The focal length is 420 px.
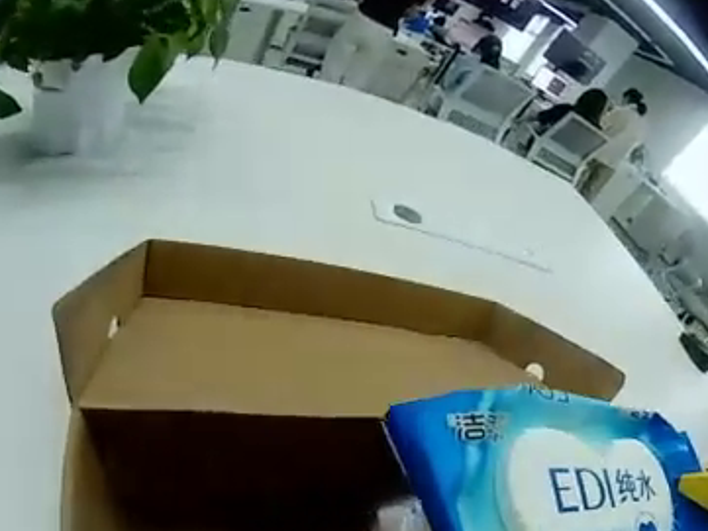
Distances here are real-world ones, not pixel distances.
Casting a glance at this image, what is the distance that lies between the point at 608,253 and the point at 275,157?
0.72 metres

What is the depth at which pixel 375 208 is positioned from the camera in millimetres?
517

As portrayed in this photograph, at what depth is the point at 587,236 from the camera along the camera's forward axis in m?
0.82

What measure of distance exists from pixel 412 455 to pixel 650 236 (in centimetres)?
499.7

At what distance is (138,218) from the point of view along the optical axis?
1.199ft

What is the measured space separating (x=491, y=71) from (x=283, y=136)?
2218 millimetres

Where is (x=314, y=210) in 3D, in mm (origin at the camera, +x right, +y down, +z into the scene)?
(-46, -63, 468)

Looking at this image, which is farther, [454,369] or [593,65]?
[593,65]

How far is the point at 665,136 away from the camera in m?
4.10

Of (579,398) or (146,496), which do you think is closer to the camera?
(579,398)

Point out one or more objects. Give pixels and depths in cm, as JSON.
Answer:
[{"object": "open shoe box", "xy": [220, 461], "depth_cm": 16.6}, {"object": "soft blue wipes pack", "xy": [561, 500], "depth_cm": 11.0}]

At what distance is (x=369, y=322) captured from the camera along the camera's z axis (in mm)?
325

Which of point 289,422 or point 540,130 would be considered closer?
point 289,422

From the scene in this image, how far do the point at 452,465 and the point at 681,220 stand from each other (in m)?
5.00

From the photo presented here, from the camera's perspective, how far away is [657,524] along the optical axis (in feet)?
0.38

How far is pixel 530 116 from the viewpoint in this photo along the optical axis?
298.1cm

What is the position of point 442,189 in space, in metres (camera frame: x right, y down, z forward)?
(0.134, -0.126, 0.652)

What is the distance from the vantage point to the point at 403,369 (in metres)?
0.24
